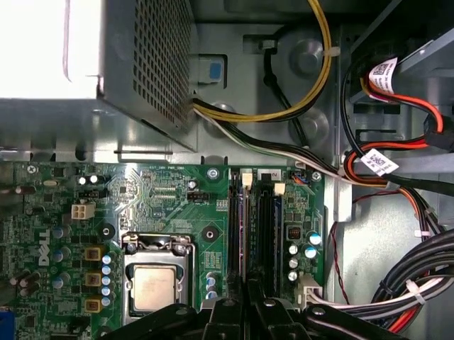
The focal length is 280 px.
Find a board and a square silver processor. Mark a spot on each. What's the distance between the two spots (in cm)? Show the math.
Board: pixel (150, 198), depth ~ 20.1 cm
Square silver processor: pixel (154, 282), depth ~ 19.5 cm
Gap in the image plane ~ 5.8 cm
Depth gap = 20.1 - 19.5 = 0.6 cm
Total distance = sqrt(gap in the image plane**2 + depth gap**2) = sqrt(5.8**2 + 0.6**2) = 5.8 cm
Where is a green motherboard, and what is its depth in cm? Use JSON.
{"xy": [96, 235], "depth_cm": 20.2}
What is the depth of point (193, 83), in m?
0.19
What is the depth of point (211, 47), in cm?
21.1
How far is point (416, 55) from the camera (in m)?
0.13
